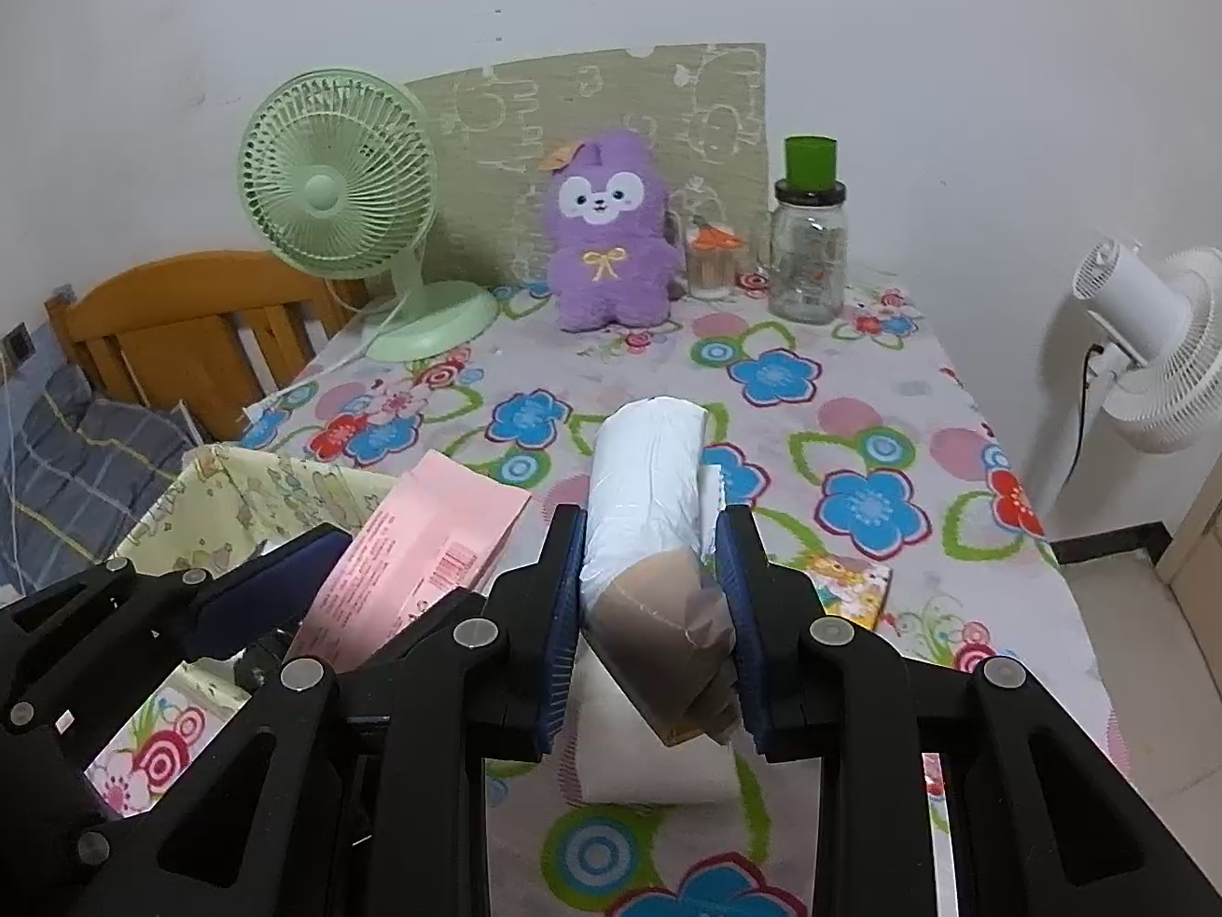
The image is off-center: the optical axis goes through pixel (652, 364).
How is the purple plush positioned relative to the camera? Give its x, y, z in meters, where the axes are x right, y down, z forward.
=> (-0.040, -0.108, 0.579)
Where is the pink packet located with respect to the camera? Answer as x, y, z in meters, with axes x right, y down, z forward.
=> (-0.056, 0.041, 0.137)
